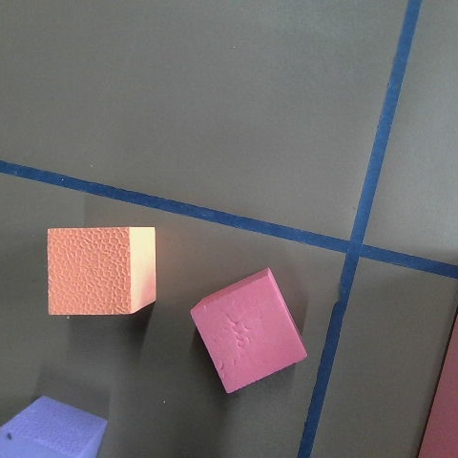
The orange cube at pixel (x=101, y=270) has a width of 3.2 in.
